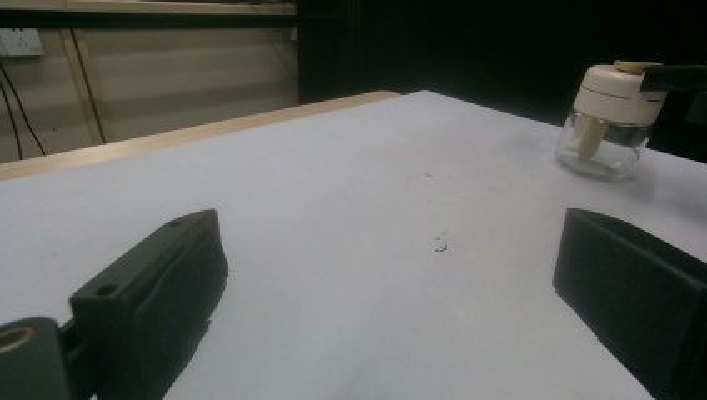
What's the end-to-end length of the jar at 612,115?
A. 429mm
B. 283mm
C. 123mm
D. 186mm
C

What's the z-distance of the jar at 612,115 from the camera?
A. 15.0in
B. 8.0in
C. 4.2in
A

